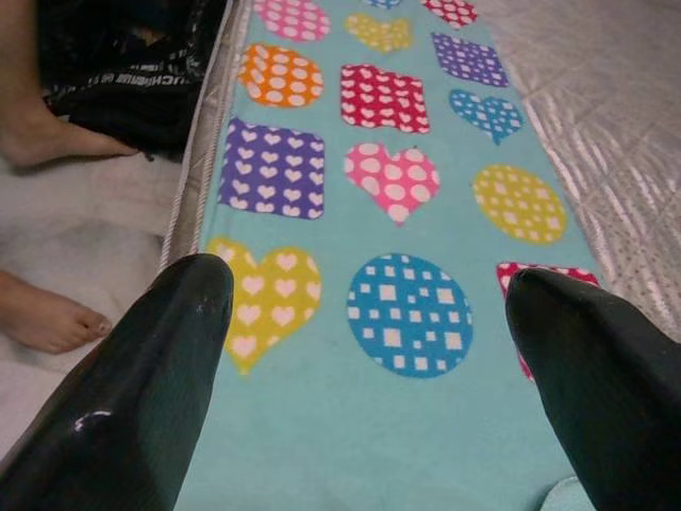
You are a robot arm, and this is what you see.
more distant of the spot at (652, 249) / the yellow heart at pixel (261, 298):
the spot at (652, 249)
more distant of the spot at (369, 172) / the spot at (597, 180):
the spot at (597, 180)
more distant of the spot at (382, 203) / the spot at (448, 95):
the spot at (448, 95)
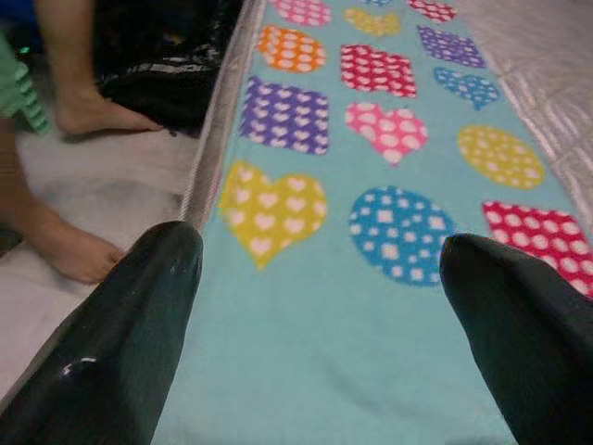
more distant of the yellow heart at pixel (274, 209) / the spot at (61, 92):
the spot at (61, 92)
more distant of the spot at (329, 185) / the spot at (535, 133):
the spot at (535, 133)
more distant of the spot at (528, 196) / the spot at (494, 387):
the spot at (528, 196)
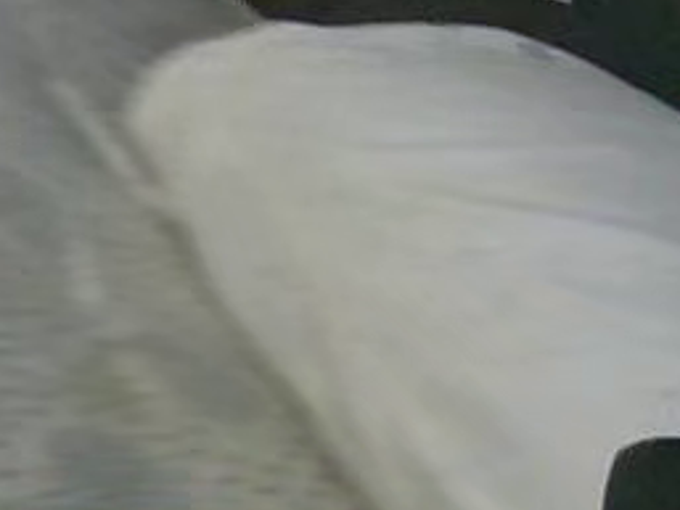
more distant of the spot at (51, 43) / the spot at (490, 241):
the spot at (51, 43)
more distant of the spot at (646, 355) / the spot at (279, 204):
the spot at (279, 204)
more distant of the spot at (427, 144) / the spot at (120, 476):
the spot at (427, 144)
